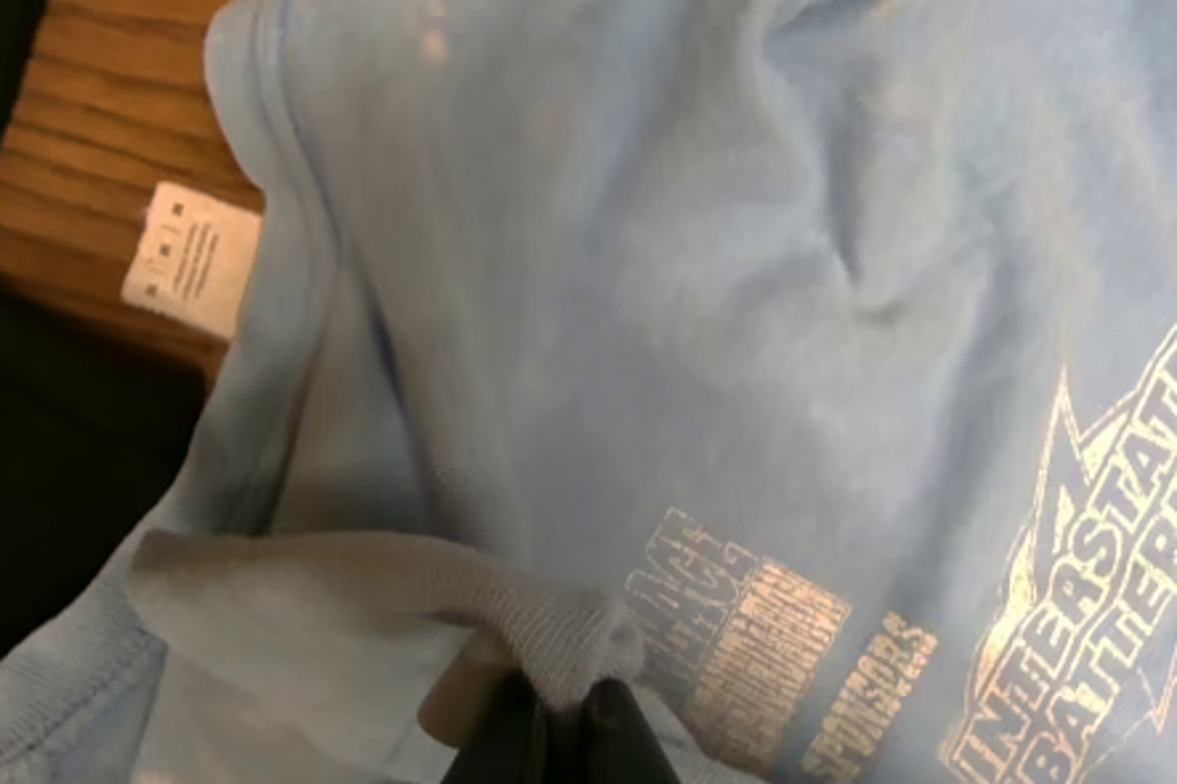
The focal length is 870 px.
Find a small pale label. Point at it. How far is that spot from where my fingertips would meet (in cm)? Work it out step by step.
Where the fingertips would meet: at (554, 716), depth ≈ 9.5 cm
Small pale label: at (184, 280), depth ≈ 17.8 cm
Forward = object depth - fingertip depth = 17.8 - 9.5 = 8.3 cm
Right of the fingertips ≈ -7.7 cm
Down from the fingertips ≈ -6.1 cm
Distance = √(forward² + right² + down²) = √(8.3² + (-7.7)² + (-6.1)²) = 12.9 cm
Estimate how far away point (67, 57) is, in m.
0.172
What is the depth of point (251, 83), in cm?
17.1
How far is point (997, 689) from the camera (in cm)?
19.9
